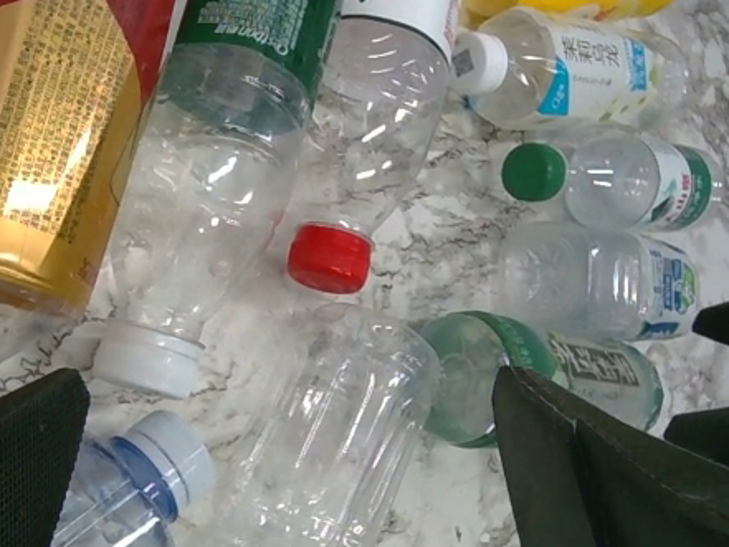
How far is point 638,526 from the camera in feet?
0.282

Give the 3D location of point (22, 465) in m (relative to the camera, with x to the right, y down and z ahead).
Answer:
(-0.057, 0.032, 0.114)

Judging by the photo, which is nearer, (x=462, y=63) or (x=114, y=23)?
(x=114, y=23)

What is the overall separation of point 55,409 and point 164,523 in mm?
101

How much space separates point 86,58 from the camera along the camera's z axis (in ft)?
0.594

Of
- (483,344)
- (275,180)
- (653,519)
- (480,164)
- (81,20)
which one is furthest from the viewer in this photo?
(480,164)

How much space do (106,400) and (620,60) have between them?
33.5 centimetres

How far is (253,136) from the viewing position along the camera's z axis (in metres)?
0.227

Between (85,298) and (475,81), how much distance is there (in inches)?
9.31

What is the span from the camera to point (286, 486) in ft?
0.988

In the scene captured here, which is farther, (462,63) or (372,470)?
(462,63)

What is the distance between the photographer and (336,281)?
0.280 m

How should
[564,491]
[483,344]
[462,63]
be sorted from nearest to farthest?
1. [564,491]
2. [483,344]
3. [462,63]

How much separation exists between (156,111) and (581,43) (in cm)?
25.2

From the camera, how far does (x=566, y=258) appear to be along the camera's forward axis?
399 millimetres

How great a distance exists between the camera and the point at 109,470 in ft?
0.675

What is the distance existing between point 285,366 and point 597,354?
0.587 ft

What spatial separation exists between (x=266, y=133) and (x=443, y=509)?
237mm

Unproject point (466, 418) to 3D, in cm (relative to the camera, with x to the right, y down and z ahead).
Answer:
(4.6, 6.7, 33.1)

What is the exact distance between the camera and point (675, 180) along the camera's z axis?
462mm

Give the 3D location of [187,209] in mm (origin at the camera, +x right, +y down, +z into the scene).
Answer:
(-57, -20, 226)

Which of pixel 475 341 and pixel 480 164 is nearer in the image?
pixel 475 341

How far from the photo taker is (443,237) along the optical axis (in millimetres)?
394
